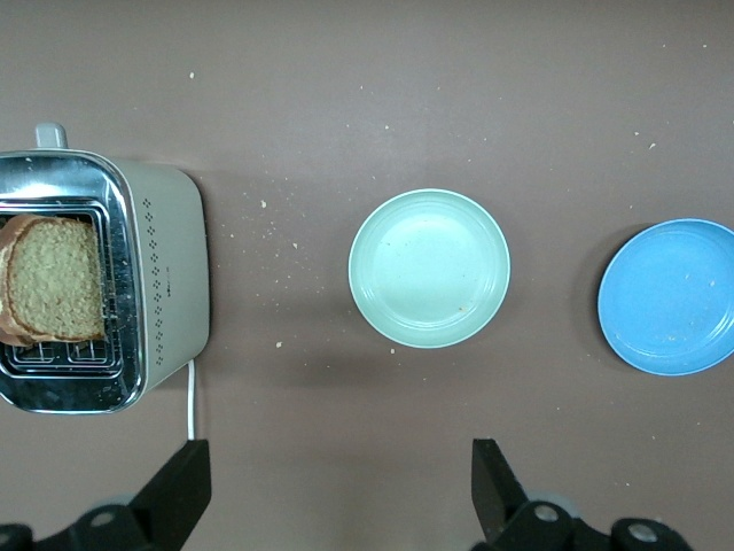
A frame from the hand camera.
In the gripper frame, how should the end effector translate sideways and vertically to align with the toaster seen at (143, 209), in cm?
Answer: 20.3 centimetres to the left and 10.7 centimetres up
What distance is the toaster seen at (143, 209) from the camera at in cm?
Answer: 41.5 centimetres
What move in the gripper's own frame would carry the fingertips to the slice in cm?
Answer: 25.8 centimetres to the left, 6.3 centimetres up and 20.9 centimetres forward
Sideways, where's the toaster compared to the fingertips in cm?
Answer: 20.3 centimetres to the left
